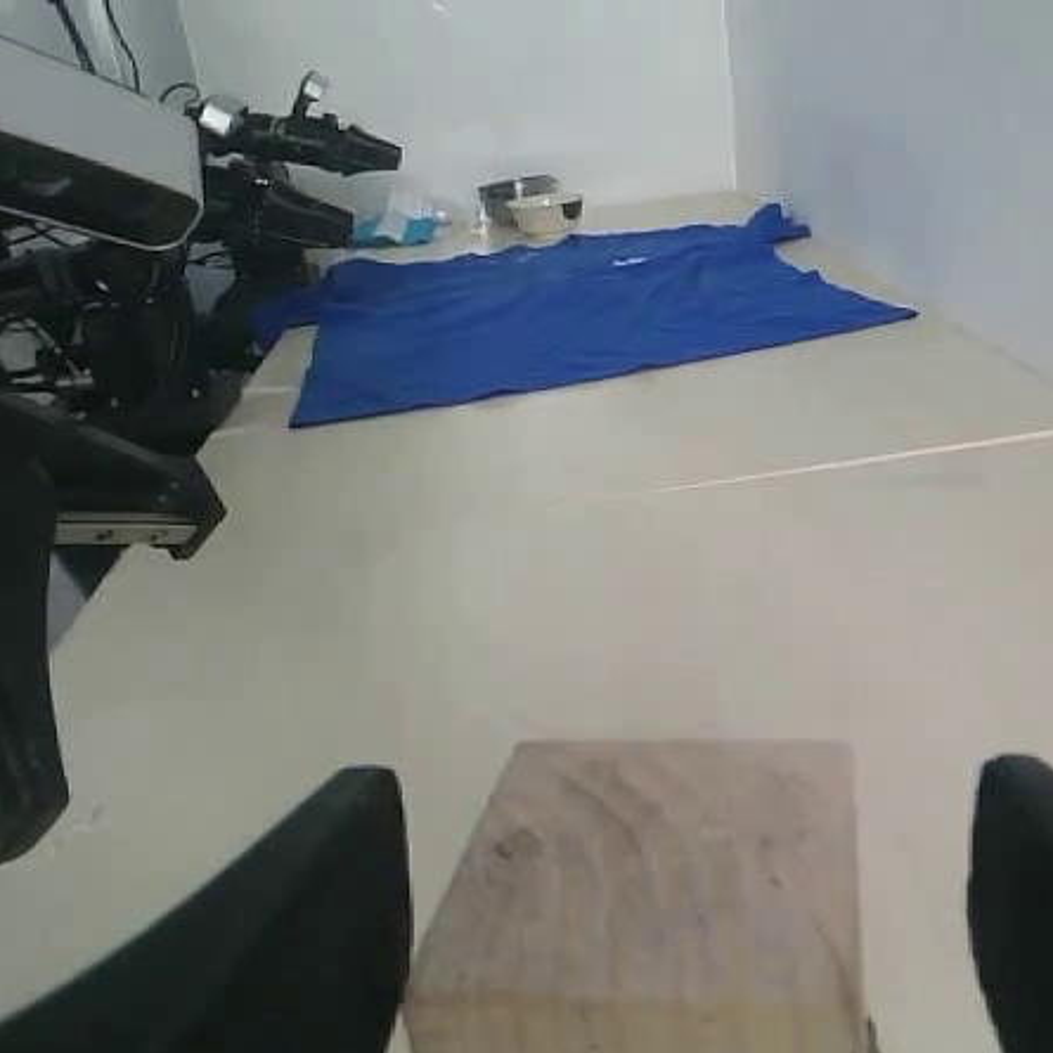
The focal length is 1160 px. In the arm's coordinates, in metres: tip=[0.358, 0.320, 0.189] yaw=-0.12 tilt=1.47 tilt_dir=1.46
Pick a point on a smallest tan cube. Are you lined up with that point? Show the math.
Smallest tan cube: at (659, 926)
Going straight down, the gripper lands at: (690, 853)
Gap right in the image ≈ -0.003 m
Gap up in the image ≈ -0.015 m
Image right, in the arm's axes = (cos(yaw), sin(yaw)) = (cos(-0.12), sin(-0.12)) = (0.993, -0.120)
Image up, in the arm's axes = (-sin(yaw), cos(yaw)) = (0.120, 0.993)
Move = gap right × image right + gap up × image up = -0.003 × (0.993, -0.120) + (-0.015) × (0.120, 0.993) = (-0.005, -0.015) m
Target = tip + move = (0.358, 0.320) + (-0.005, -0.015) = (0.353, 0.305) m
Distance to move = √((-0.005)² + (-0.015)²) = 0.016 m
Lined up (within 0.02 m)? 0.016 < 0.02, so yes
